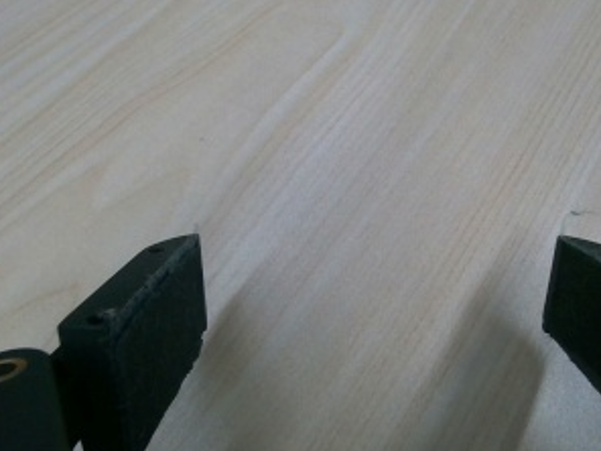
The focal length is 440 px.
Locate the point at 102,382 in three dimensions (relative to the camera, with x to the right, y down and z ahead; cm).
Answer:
(-2.8, 2.3, 6.6)

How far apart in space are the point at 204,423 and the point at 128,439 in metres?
0.036

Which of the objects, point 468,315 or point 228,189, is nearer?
point 468,315

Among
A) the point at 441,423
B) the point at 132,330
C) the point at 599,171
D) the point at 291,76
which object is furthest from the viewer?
the point at 291,76

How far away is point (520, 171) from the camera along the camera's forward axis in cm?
12.2

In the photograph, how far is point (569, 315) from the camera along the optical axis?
8.1 centimetres

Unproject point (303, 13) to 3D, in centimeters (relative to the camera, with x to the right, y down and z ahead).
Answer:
(0.1, -7.4, 15.6)

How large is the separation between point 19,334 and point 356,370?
84mm

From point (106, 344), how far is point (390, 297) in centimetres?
6.8

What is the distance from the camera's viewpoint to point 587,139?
125 mm

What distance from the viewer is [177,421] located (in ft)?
0.334

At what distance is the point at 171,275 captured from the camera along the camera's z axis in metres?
0.081

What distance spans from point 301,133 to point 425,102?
0.131 feet

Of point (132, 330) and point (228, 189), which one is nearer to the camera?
point (132, 330)

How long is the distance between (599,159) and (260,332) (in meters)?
0.108

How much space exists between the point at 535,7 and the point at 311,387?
5.82 inches

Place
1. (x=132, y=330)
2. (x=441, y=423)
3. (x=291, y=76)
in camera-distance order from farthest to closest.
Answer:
1. (x=291, y=76)
2. (x=441, y=423)
3. (x=132, y=330)

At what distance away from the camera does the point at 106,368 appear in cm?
6.5

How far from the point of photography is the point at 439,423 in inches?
3.79

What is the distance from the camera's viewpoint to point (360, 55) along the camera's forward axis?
14.5cm

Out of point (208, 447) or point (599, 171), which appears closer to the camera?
point (208, 447)

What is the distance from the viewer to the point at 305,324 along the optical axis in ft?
0.357

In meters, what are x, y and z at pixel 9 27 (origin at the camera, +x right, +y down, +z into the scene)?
(-0.101, -0.069, 0.162)
